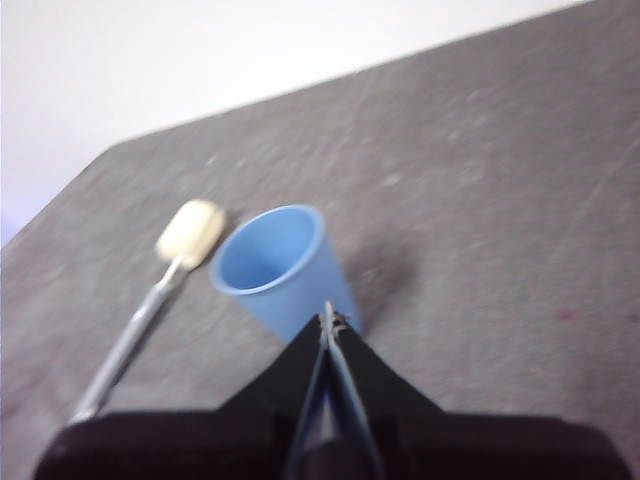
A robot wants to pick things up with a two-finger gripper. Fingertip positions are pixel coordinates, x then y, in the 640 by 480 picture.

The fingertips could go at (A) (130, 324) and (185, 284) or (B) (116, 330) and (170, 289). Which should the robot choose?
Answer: A

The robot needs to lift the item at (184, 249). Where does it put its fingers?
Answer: [[162, 259], [227, 214]]

